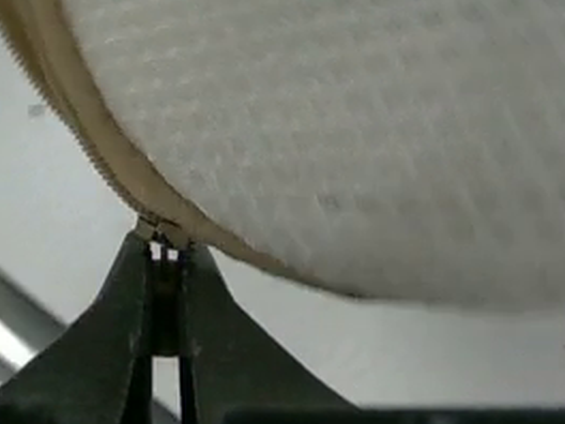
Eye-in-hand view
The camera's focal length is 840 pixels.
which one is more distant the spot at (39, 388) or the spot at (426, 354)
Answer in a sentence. Seen from the camera, of the spot at (39, 388) and the spot at (426, 354) the further one is the spot at (426, 354).
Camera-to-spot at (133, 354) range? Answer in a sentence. The distance between the lens and the spot at (133, 354) is 9.2 cm.
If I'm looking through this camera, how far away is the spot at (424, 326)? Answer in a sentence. The spot at (424, 326) lies at roughly 24.6 cm from the camera.
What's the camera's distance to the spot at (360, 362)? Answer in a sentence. The spot at (360, 362) lies at roughly 25.3 cm from the camera.
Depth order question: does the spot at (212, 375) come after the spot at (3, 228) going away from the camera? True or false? false
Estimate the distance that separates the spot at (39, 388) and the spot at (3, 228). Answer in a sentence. The direct distance between the spot at (39, 388) and the spot at (3, 228) works out to 19.9 cm.
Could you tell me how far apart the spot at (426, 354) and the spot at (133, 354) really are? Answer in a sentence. Measured in 3D, the distance from the spot at (426, 354) to the spot at (133, 354) is 16.8 cm.
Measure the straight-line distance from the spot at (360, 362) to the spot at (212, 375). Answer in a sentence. A straight line from the spot at (360, 362) to the spot at (212, 375) would be 17.0 cm long.
